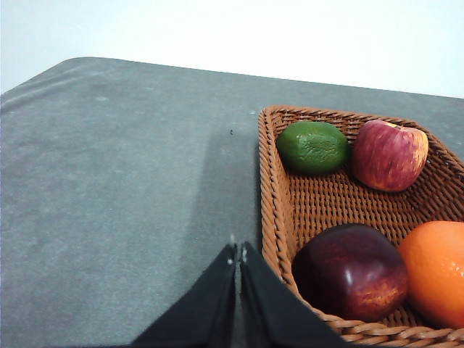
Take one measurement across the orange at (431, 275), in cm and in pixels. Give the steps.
Real size ≈ 6.6 cm
Opposite edges: (431, 222), (431, 320)
Size in the image = 320 − 222 = 98 px
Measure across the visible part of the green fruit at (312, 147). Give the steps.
Real size ≈ 5.7 cm
Opposite edges: (312, 121), (312, 174)
Size in the image = 174 − 121 = 53 px
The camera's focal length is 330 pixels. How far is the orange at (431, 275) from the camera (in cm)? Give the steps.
Depth = focal length × real size / size in the image = 330 × 6.6 / 98 = 22.2 cm
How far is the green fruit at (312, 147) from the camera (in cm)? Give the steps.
Depth = focal length × real size / size in the image = 330 × 5.7 / 53 = 35.5 cm
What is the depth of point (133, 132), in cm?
43.9
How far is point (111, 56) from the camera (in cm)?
70.5
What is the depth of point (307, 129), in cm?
34.6
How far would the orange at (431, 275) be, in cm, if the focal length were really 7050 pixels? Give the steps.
Depth = focal length × real size / size in the image = 7050 × 6.6 / 98 = 474.8 cm
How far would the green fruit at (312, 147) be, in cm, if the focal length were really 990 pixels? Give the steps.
Depth = focal length × real size / size in the image = 990 × 5.7 / 53 = 106.5 cm
